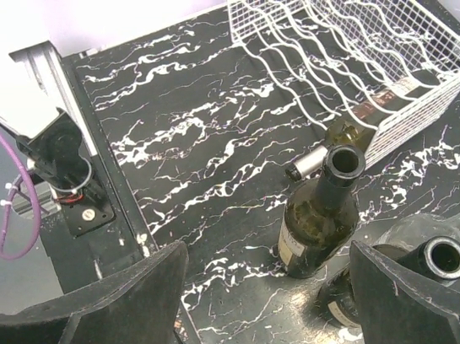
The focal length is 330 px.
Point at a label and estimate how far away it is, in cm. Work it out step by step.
Pixel: (334, 309)
Edge pixels: (328, 304), (353, 327)
Size in the image = sqrt((353 - 328)^2 + (327 - 304)^2) = 34 px
Physical size: about 3.9 cm
Depth = focal length * physical size / size in the image = 330 * 3.9 / 34 = 37.9 cm
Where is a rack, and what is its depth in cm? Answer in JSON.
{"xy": [342, 51], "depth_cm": 65.8}
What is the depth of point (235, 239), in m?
0.51
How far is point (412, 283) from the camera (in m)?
0.10
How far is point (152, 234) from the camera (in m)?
0.51
